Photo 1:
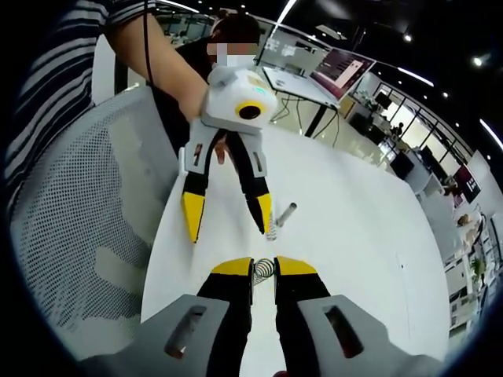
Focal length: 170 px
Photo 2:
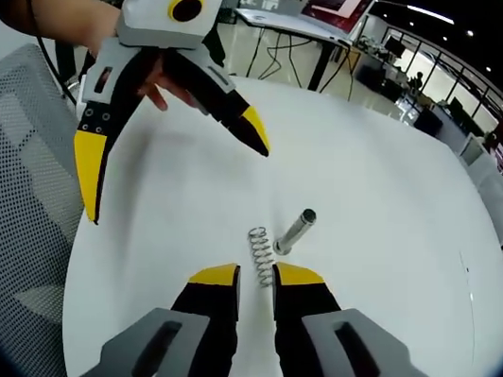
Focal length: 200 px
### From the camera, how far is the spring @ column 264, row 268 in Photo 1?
12.1 centimetres.

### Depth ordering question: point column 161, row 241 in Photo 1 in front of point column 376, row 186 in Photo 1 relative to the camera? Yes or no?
Yes

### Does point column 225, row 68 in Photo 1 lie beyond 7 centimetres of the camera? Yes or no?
Yes

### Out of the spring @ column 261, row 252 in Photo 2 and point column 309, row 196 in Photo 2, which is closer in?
The closer one is the spring @ column 261, row 252 in Photo 2.

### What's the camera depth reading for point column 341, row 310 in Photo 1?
Around 4.4 centimetres.

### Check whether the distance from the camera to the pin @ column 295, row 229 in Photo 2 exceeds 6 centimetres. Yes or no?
Yes

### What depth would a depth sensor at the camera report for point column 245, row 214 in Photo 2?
About 18.6 centimetres from the camera.

